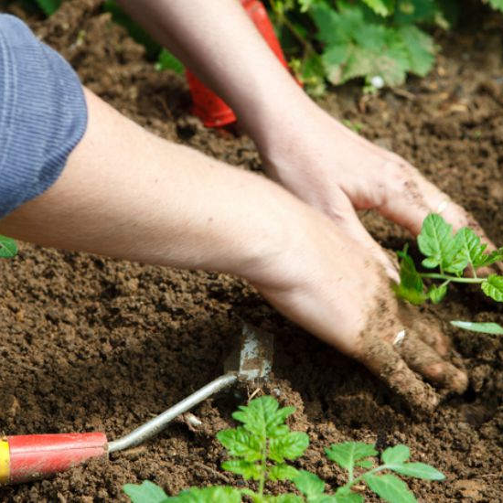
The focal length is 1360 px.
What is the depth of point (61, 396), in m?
0.97
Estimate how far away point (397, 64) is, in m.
1.29
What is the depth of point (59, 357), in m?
1.00
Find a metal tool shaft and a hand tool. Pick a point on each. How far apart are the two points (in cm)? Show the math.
Metal tool shaft: pixel (172, 413), depth: about 93.9 cm
Hand tool: pixel (50, 449), depth: about 90.6 cm
Difference across the image: about 8.2 cm
Depth difference = 93.9 - 90.6 = 3.3 cm
Total distance = sqrt(difference across the image^2 + depth difference^2) = sqrt(8.2^2 + 3.3^2) = 8.8 cm
